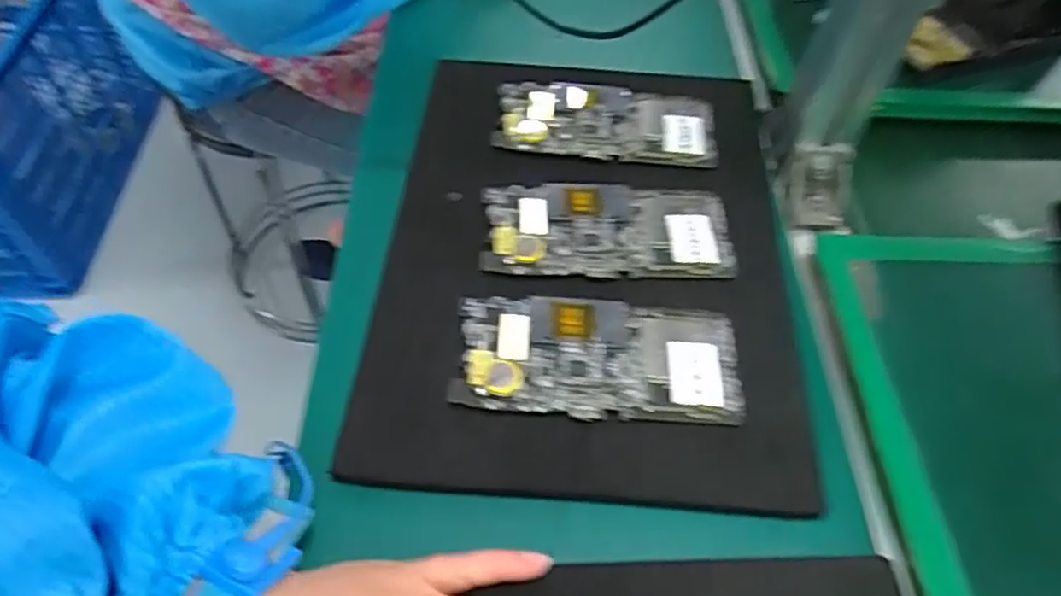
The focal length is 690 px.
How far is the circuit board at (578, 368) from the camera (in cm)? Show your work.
Edges: (450, 381), (744, 396)
Actual size ≈ 16.4 cm
Size in the image = √((744 − 450)² + (396 − 381)²) = 294 px
Distance from the camera = focal length × actual size / size in the image = 690 × 16.4 / 294 = 38.5 cm
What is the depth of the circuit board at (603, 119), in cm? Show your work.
Edges: (499, 112), (713, 132)
Actual size ≈ 15.5 cm
Size in the image = √((713 − 499)² + (132 − 112)²) = 215 px
Distance from the camera = focal length × actual size / size in the image = 690 × 15.5 / 215 = 49.7 cm
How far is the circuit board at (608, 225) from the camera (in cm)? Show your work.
Edges: (488, 231), (728, 231)
Actual size ≈ 15.3 cm
Size in the image = 728 − 488 = 240 px
Distance from the camera = focal length × actual size / size in the image = 690 × 15.3 / 240 = 44.0 cm
